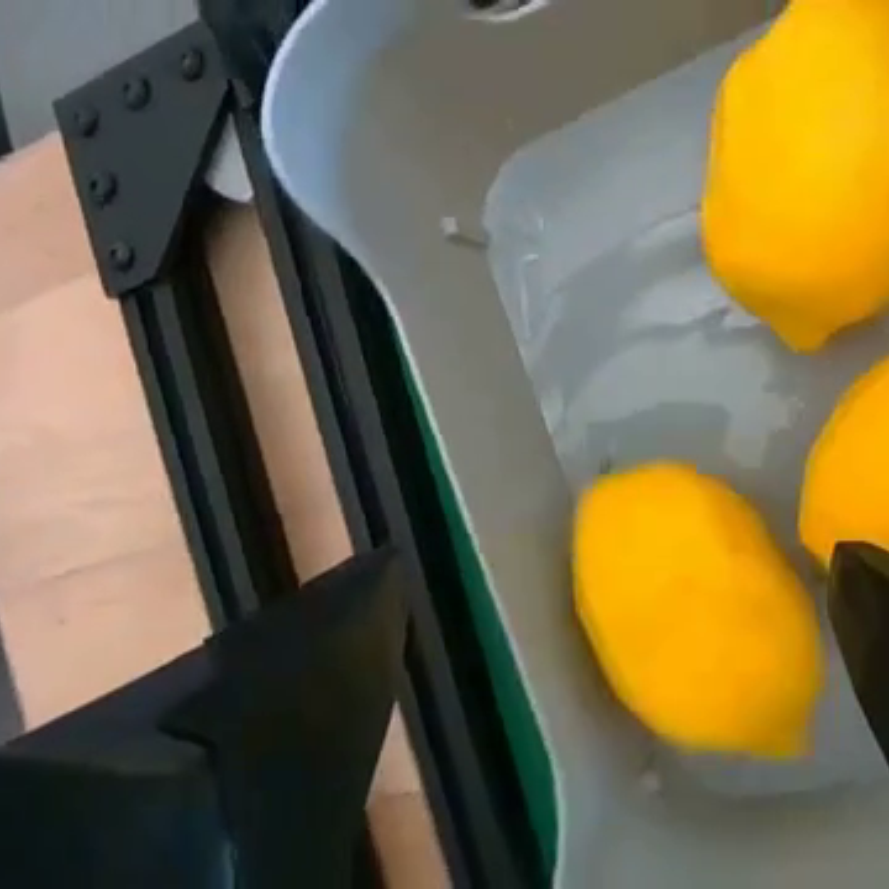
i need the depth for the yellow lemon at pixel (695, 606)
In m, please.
0.159
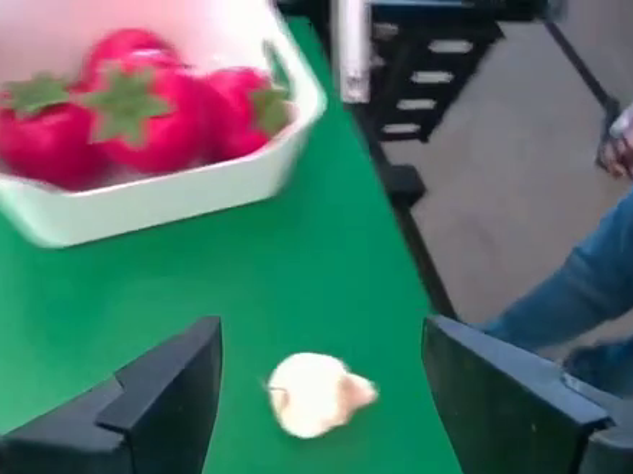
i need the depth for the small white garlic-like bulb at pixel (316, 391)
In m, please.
0.244
